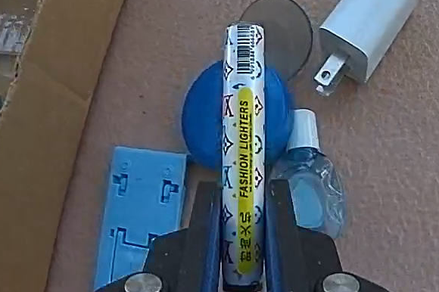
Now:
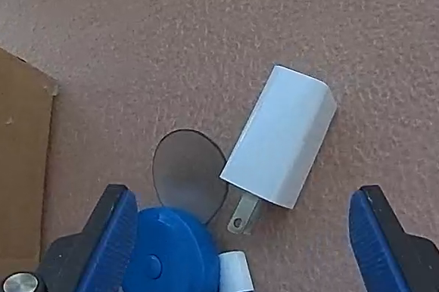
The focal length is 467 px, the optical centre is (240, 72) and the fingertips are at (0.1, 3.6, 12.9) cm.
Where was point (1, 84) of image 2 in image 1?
out of view
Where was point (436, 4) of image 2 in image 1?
out of view
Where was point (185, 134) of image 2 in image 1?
[277, 0]
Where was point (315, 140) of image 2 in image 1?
[399, 23]
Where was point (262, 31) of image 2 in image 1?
out of view
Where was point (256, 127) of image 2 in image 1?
out of view
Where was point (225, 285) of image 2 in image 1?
[297, 139]
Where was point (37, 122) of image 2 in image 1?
out of view
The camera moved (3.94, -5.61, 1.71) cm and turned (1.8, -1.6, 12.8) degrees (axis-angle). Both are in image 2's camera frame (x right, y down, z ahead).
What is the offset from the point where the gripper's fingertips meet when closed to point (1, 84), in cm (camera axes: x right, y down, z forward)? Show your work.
In image 1: out of view, so can't triangulate
Depth by eye ≈ 20.1 cm
Right of the camera ≈ -11.4 cm
Down from the camera ≈ 0.6 cm
From the fingertips = (right, down, depth) − fingertips = (-11.4, 0.6, 20.1) − (0.1, 3.6, 12.9) = (-11.5, -3.0, 7.2) cm
If I closed now, would that point be between the fingertips? no
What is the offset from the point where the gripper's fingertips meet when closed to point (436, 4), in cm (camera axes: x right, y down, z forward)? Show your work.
In image 1: out of view, so can't triangulate
Depth by eye ≈ 19.2 cm
Right of the camera ≈ 8.6 cm
Down from the camera ≈ -3.0 cm
From the fingertips = (right, down, depth) − fingertips = (8.6, -3.0, 19.2) − (0.1, 3.6, 12.9) = (8.5, -6.6, 6.3) cm
If I closed now, would that point be between the fingertips? no
